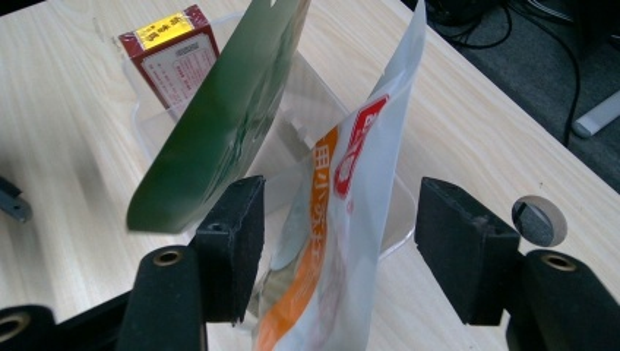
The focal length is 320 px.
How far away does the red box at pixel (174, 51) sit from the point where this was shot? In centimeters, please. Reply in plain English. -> Seen from the camera, the red box at pixel (174, 51) lies at a depth of 22.3 centimeters.
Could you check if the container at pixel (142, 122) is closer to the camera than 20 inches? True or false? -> true
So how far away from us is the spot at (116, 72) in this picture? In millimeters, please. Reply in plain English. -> The range from the camera to the spot at (116, 72) is 363 millimeters.
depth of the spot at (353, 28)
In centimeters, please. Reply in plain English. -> In this image, the depth of the spot at (353, 28) is roughly 39.0 centimeters.
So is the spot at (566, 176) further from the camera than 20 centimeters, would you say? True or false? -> true
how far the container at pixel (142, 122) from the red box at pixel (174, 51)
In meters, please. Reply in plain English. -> The straight-line distance between the container at pixel (142, 122) and the red box at pixel (174, 51) is 0.073 meters.
